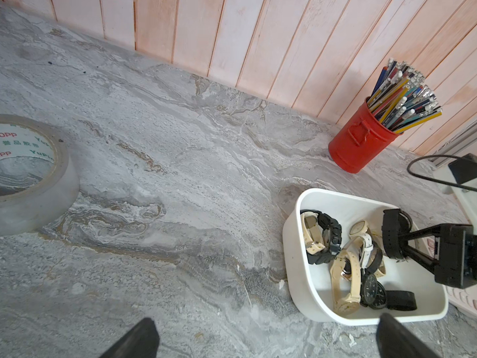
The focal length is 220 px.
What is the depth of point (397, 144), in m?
0.69
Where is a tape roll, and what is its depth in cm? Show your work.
Position in the image: (52, 196)
Edge pixels: (16, 116), (16, 233)
Apparent span = 233 − 116 = 117 px
Actual span ≈ 10.5 cm
Depth = focal length × actual span ÷ apparent span = 220 × 10.5 ÷ 117 = 19.7 cm
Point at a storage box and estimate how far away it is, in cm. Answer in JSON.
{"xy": [348, 208], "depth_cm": 35.2}
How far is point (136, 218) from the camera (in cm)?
25.6
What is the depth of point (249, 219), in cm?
31.9
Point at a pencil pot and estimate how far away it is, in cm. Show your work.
Position in the image: (363, 137)
Edge pixels: (333, 160), (377, 121)
Apparent span = √((377 − 333)² + (160 − 121)²) = 59 px
Actual span ≈ 11.0 cm
Depth = focal length × actual span ÷ apparent span = 220 × 11.0 ÷ 59 = 41.0 cm
